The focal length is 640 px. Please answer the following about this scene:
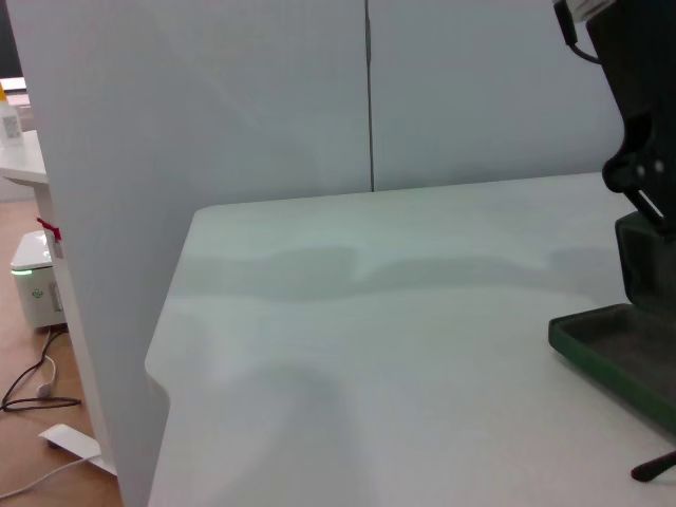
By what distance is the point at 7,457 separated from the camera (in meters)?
1.472

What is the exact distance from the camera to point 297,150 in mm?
793

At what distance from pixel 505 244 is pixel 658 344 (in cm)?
23.9

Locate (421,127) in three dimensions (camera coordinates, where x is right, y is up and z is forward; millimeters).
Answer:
(97, 162, 808)

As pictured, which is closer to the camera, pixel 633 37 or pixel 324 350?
pixel 633 37

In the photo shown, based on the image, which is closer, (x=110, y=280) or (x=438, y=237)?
(x=438, y=237)

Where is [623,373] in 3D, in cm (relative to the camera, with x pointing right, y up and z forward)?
(15.9, -6.7, 36.8)

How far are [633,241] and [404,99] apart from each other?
1.436ft

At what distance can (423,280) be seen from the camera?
546 mm

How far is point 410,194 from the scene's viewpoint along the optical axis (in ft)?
2.644

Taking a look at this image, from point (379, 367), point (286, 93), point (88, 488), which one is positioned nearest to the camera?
point (379, 367)

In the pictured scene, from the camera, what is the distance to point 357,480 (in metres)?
0.316

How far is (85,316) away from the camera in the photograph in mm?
842

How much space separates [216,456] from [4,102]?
4.046ft

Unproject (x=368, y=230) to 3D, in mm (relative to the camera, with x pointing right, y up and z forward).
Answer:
(25, 26, 675)

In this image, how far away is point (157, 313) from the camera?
0.857m

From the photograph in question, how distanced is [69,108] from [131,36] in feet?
0.359

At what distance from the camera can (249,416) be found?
1.206 ft

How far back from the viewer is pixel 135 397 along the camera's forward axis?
900 millimetres

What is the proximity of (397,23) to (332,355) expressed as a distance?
468 millimetres

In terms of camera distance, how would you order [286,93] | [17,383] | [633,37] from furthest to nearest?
[17,383] > [286,93] > [633,37]

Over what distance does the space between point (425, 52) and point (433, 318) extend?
16.18 inches

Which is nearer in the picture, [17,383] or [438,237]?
[438,237]
